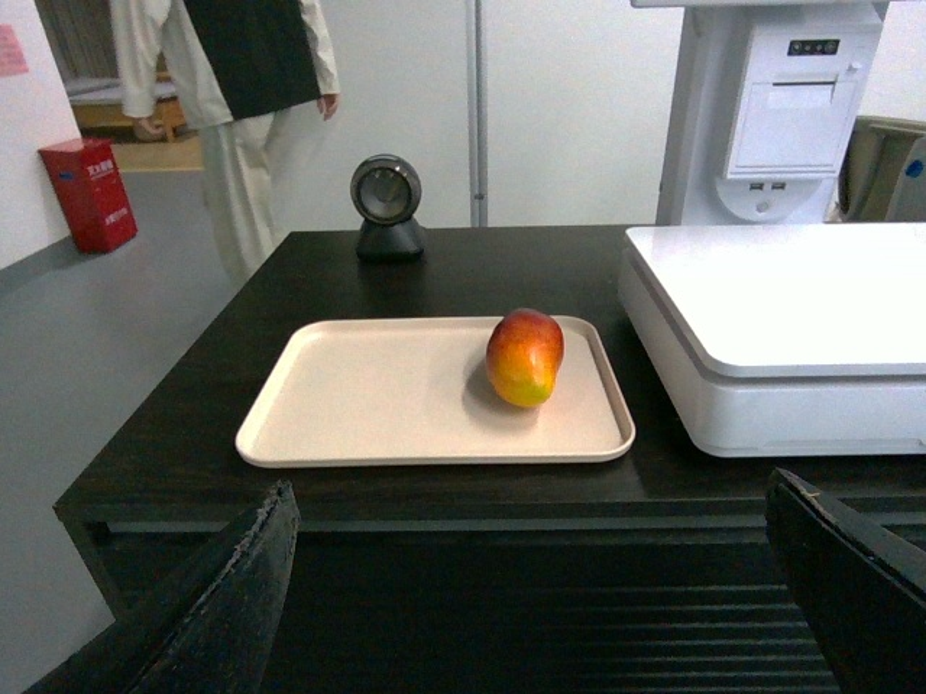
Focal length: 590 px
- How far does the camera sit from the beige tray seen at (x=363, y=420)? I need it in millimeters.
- 473 mm
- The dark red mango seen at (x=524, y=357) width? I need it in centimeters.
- 6.0 cm
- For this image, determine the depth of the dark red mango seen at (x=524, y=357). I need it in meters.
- 0.454 m
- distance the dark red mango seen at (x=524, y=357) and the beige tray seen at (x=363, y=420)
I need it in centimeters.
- 13.9 cm
